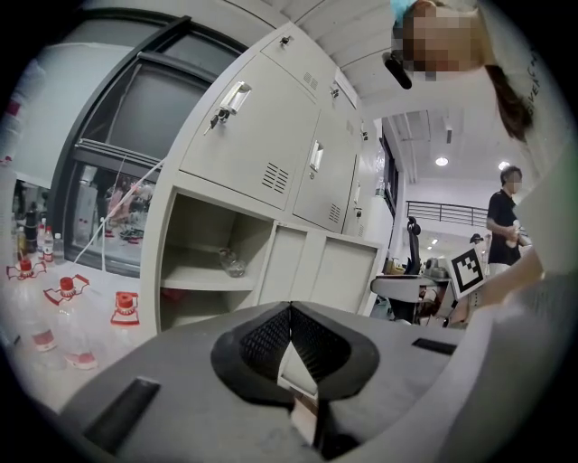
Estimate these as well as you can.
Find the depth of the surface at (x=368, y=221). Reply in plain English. The distance from the camera to the surface at (x=368, y=221) is 78.5 cm.
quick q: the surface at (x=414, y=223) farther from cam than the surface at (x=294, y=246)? Yes
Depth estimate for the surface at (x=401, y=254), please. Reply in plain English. The surface at (x=401, y=254) sits 444.3 cm from the camera.
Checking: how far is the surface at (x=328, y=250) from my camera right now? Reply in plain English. The depth at the surface at (x=328, y=250) is 29.2 cm.
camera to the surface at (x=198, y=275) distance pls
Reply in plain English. Judging by eye, the surface at (x=198, y=275) is 33.9 cm from the camera.
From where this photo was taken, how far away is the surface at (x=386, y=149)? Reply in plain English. The camera's distance to the surface at (x=386, y=149) comes out to 364.7 cm.
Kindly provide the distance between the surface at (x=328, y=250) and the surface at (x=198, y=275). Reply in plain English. In the real scene, the surface at (x=328, y=250) and the surface at (x=198, y=275) are separated by 35.9 cm, point to point.
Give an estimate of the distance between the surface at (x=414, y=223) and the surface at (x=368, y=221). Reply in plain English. The surface at (x=368, y=221) lies at a distance from the surface at (x=414, y=223) of about 105.6 cm.
